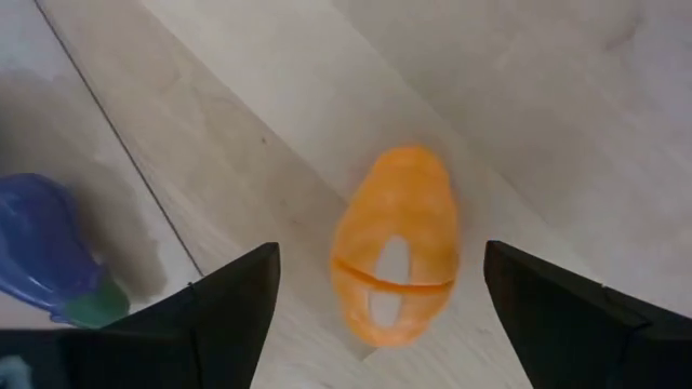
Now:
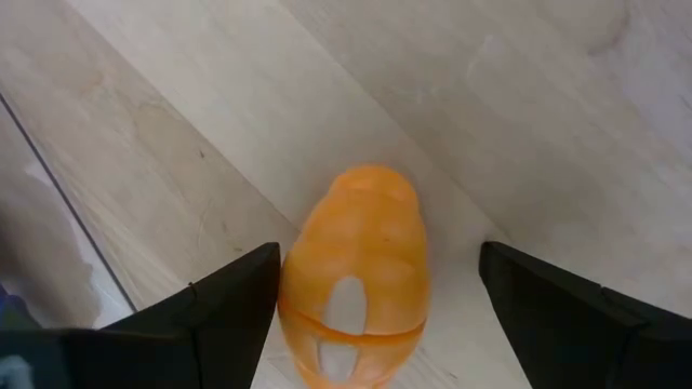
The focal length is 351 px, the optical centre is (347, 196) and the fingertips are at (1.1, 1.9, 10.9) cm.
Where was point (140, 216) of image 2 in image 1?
[207, 195]
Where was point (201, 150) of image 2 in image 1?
[263, 137]
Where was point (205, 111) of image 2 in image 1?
[269, 103]
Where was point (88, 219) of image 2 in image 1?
[166, 200]
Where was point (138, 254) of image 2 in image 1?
[207, 228]
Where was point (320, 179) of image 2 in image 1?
[366, 159]
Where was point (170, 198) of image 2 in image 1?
[235, 179]
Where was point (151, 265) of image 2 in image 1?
[217, 237]
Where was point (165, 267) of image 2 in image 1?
[229, 239]
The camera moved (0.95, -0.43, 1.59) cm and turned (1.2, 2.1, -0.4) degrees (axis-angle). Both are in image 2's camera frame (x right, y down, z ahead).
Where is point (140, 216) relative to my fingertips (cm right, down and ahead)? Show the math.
Same point in image 1: (207, 195)
Lens distortion: small
Corrected for the turn = (207, 195) rotated by (-1.2, -2.1, 0.4) degrees = (192, 201)
Disparity in x = 192 − 140 = 52 px
Pixels from centre = 192 − 347 = -155 px
Depth = (focal length × move right − pixels from centre × move ahead) ÷ disparity = (351 × 0.95 − (-155) × 1.59) ÷ 52 = (333.45 − (-246.45)) ÷ 52 = 579.9 ÷ 52 = 11.2 cm
Right of the camera = (x − centre x) × depth ÷ focal length = (140 − 347) × 11.2 ÷ 351 = -6.6 cm
Down from the camera = (y − centre y) × depth ÷ focal length = (216 − 196) × 11.2 ÷ 351 = 0.6 cm
Offset = (right, down, depth) − fingertips = (-6.6, 0.6, 11.2) − (1.1, 1.9, 10.9) = (-7.7, -1.3, 0.3) cm
If I closed now, would that point be between the fingertips? no
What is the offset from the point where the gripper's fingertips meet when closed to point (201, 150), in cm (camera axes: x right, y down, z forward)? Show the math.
Same point in image 1: (263, 137)
Lens distortion: small
Corrected for the turn = (263, 137) rotated by (-1.2, -2.1, 0.4) degrees = (250, 143)
Disparity in x = 250 − 201 = 49 px
Pixels from centre = 250 − 347 = -97 px
Depth = (focal length × move right − pixels from centre × move ahead) ÷ disparity = (351 × 0.95 − (-97) × 1.59) ÷ 49 = (333.45 − (-154.23)) ÷ 49 = 487.68 ÷ 49 = 10.0 cm
Right of the camera = (x − centre x) × depth ÷ focal length = (201 − 347) × 10.0 ÷ 351 = -4.2 cm
Down from the camera = (y − centre y) × depth ÷ focal length = (150 − 196) × 10.0 ÷ 351 = -1.3 cm
Offset = (right, down, depth) − fingertips = (-4.2, -1.3, 10.0) − (1.1, 1.9, 10.9) = (-5.3, -3.2, -0.9) cm
If I closed now, would that point be between the fingertips? no
